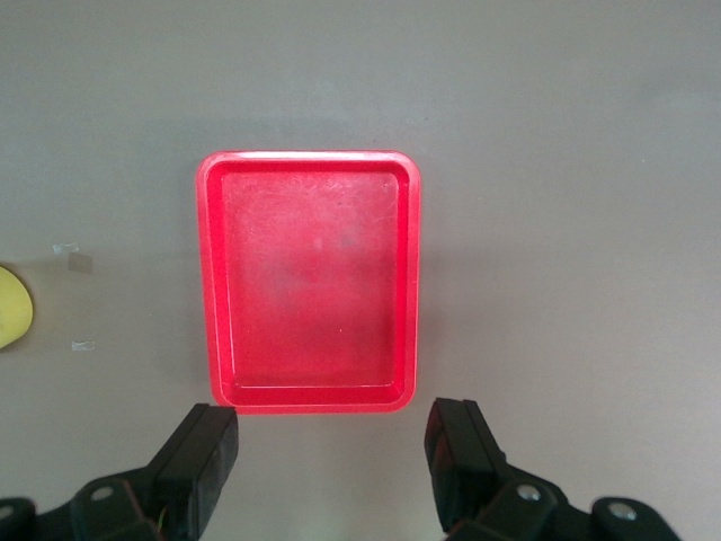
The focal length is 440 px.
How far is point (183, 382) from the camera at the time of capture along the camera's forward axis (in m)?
0.588

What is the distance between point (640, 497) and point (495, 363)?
319 millimetres

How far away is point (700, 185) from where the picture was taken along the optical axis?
21.68 inches

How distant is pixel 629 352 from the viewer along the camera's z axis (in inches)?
23.45

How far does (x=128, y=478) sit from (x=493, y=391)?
1.745 feet

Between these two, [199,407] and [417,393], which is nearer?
[199,407]

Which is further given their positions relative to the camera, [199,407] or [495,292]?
[495,292]

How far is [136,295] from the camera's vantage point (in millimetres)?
562

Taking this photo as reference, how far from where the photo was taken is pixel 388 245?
0.556m

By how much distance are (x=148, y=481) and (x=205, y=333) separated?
44.3 centimetres

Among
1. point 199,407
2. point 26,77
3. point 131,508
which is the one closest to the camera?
point 131,508

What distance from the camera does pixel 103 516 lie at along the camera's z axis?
0.403ft

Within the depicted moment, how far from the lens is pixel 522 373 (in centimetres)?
59.8

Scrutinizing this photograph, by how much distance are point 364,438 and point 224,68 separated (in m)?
0.512

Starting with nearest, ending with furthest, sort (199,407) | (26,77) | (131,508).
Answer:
(131,508) → (199,407) → (26,77)

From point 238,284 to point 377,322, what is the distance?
188 millimetres

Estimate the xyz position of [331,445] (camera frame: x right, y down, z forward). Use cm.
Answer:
(-4.4, 24.4, 61.2)

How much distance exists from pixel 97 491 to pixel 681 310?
2.242 feet

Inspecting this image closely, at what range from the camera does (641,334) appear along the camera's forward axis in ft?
1.937

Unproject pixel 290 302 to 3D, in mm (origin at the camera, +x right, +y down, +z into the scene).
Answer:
(-95, 39, 568)

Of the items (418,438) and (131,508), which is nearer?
(131,508)

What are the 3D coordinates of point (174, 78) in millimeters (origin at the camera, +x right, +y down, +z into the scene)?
(-223, -228, 509)

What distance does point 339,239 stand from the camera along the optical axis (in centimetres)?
55.3
